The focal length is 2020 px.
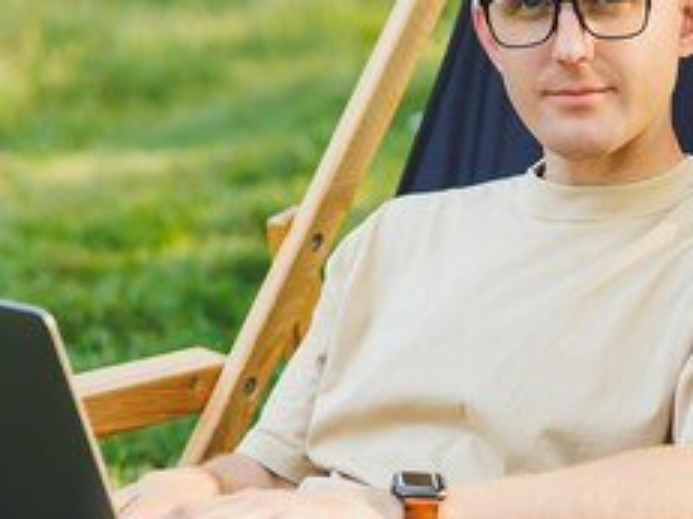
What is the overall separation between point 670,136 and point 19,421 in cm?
96

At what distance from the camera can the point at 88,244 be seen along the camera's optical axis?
590cm

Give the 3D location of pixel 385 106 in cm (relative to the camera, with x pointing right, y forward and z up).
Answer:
(6, 331, 25)

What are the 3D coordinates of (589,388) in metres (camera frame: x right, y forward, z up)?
(0.29, 2.42, -0.15)

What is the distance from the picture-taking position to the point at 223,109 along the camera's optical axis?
7.96 m

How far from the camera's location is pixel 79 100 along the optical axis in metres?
8.32

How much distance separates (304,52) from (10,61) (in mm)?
1279

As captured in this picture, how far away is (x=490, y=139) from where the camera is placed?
10.8 ft

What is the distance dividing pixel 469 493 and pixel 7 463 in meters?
0.50

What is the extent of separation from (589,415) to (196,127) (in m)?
5.43

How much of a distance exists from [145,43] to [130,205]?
3.20m

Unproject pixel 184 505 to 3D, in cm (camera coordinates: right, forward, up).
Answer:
(-19, 240, -29)

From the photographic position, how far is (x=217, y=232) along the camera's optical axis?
585 centimetres

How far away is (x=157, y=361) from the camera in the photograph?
307 cm

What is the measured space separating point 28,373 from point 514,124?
1414 mm

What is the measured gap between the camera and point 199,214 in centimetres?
596

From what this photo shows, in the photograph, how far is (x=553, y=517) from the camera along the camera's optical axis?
85.8 inches

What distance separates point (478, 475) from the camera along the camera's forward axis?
2449 mm
